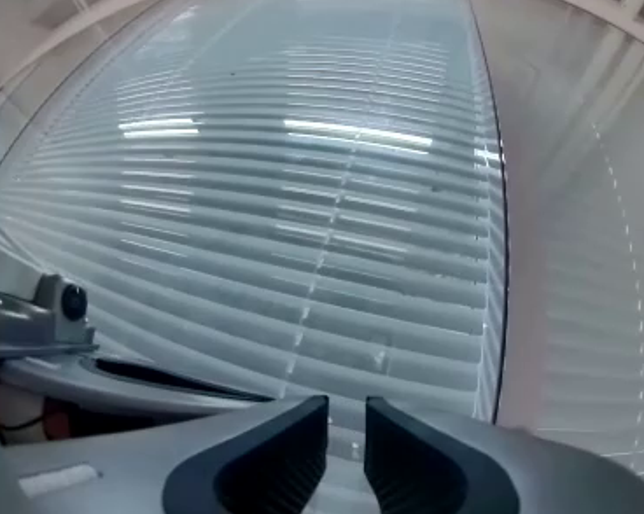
Point column 343, row 361 — depth, in inches? Reply in plain English.
Answer: The estimated depth of point column 343, row 361 from the camera is 8.0 in.
How far is point column 392, row 271 from where the picture was taken, in inches? Reply in plain English.
Answer: Judging by eye, point column 392, row 271 is 8.9 in from the camera.
I'd like the distance from the camera to point column 515, row 203. In inches, please. Reply in plain English.
Answer: Along the camera's viewing axis, point column 515, row 203 is 8.9 in out.
How far back from point column 354, row 308 is point column 510, row 137 along the optical axis, in inches? Reply in plain English.
Answer: The difference in camera distance, point column 510, row 137 minus point column 354, row 308, is 1.6 in.
What distance is point column 382, row 205 from the camera at, in inches? Reply in plain English.
Answer: Point column 382, row 205 appears at a camera distance of 10.0 in.
Compute the depth of point column 385, row 249 in camera coordinates. In inches, please. Reply in plain English.
Answer: Relative to the camera, point column 385, row 249 sits at a depth of 9.3 in.
Point column 354, row 308 to point column 385, row 249, how far, in inches? Reply in plain English.
Answer: The Euclidean distance from point column 354, row 308 to point column 385, row 249 measures 2.5 in.
